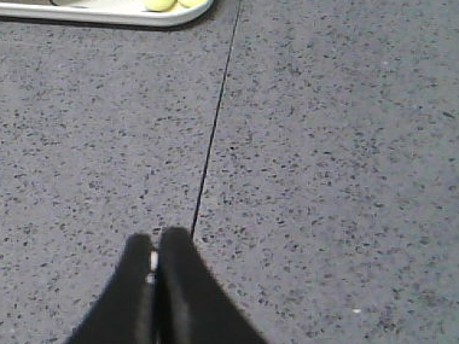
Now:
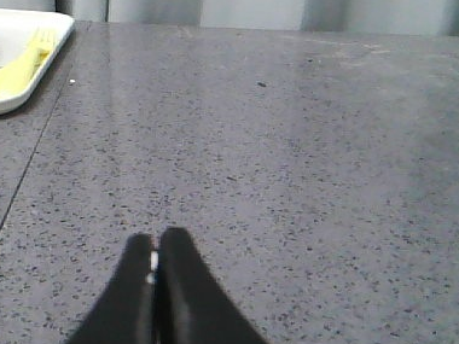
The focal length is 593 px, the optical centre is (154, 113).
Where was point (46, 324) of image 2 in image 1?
[261, 299]
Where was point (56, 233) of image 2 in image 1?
[258, 186]
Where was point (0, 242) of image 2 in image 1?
[206, 194]
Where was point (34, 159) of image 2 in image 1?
[226, 85]
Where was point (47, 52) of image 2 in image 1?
out of view
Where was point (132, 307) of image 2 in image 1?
on the gripper
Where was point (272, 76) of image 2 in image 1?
out of view
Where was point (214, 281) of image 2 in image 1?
on the gripper
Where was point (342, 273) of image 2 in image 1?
out of view
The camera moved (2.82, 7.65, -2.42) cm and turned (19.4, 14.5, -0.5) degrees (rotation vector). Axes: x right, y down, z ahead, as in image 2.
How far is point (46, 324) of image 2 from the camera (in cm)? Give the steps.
In image 1: (261, 299)
Lens distortion: small
Corrected for the turn = (261, 299) rotated by (-19.4, -14.5, 0.5) degrees = (111, 553)
Shift in y = 553 - 324 = 229 px
Pixels from centre = 553 - 113 = 440 px
Depth = (focal length * move down - pixels from centre * move ahead) / shift = (593 * 7.65 - 440 * (-2.42)) / 229 = (4536.45 - (-1064.8)) / 229 = 5601.25 / 229 = 24.5 cm
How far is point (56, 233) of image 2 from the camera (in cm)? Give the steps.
In image 1: (258, 186)
Lens distortion: small
Corrected for the turn = (258, 186) rotated by (-19.4, -14.5, 0.5) degrees = (107, 407)
Shift in y = 407 - 233 = 174 px
Pixels from centre = 407 - 113 = 294 px
Depth = (focal length * move down - pixels from centre * move ahead) / shift = (593 * 7.65 - 294 * (-2.42)) / 174 = (4536.45 - (-711.48)) / 174 = 5247.93 / 174 = 30.2 cm
